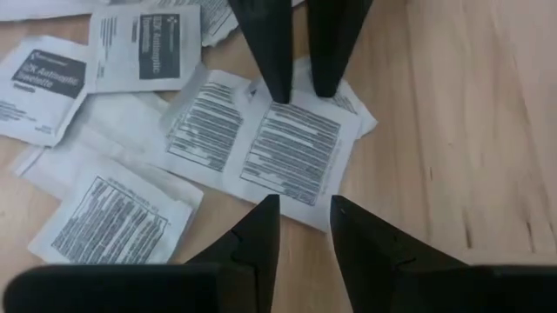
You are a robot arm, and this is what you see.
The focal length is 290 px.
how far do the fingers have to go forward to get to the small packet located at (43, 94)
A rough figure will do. About 42 millimetres.
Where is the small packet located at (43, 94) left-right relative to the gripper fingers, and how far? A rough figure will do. Close to 127 millimetres to the left.
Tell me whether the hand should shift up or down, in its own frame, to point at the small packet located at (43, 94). Shift up.
